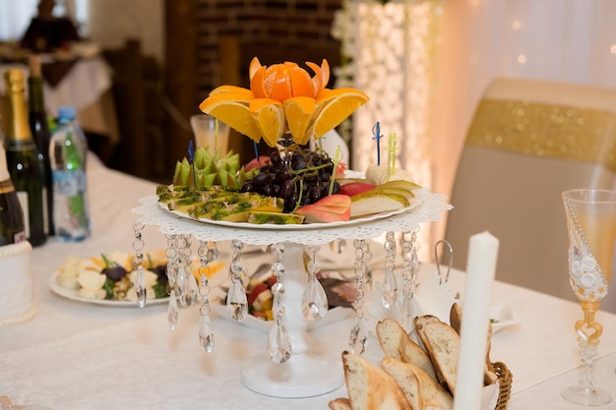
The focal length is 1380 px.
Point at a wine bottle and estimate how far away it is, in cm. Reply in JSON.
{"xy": [39, 129], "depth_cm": 217.2}
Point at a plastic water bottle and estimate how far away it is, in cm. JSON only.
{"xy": [69, 178], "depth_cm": 211.7}
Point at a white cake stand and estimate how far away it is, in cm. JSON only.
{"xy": [294, 280], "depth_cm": 156.2}
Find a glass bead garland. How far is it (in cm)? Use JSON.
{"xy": [277, 311], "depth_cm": 144.5}
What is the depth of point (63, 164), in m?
2.114
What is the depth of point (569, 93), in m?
2.242
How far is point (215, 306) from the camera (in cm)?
175.9
